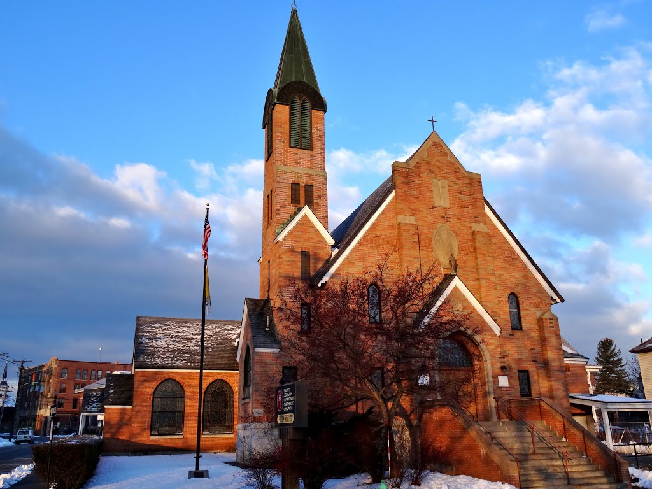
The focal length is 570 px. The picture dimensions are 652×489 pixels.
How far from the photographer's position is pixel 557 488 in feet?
56.5

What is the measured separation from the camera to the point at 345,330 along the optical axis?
1841cm

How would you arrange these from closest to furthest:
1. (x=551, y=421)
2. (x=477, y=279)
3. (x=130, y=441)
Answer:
(x=551, y=421)
(x=477, y=279)
(x=130, y=441)

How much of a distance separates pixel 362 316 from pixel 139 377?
73.1ft

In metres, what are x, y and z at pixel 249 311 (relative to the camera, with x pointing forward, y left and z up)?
(27.05, 3.64, -3.18)

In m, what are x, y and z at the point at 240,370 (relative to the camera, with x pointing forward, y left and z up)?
(29.31, 4.40, -6.55)

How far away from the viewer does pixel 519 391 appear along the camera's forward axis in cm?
2523

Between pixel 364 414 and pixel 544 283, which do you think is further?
pixel 544 283

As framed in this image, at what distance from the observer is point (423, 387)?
1845 cm

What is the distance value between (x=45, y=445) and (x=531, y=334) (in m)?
20.8

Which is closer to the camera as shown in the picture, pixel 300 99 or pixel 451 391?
pixel 451 391

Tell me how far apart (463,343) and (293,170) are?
1223 cm

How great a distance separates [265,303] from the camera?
28.1m

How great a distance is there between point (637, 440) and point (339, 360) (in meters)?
27.0

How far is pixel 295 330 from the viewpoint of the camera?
24375mm

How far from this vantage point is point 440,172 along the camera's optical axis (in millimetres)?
28359

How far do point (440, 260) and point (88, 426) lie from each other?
32812 millimetres

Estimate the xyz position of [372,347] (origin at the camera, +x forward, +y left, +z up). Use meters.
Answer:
(19.52, -1.59, -3.57)

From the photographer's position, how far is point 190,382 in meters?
37.5

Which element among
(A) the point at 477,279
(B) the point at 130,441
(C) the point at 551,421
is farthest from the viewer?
(B) the point at 130,441

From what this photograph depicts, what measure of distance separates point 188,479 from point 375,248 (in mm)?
12559

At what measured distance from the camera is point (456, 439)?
65.5 feet
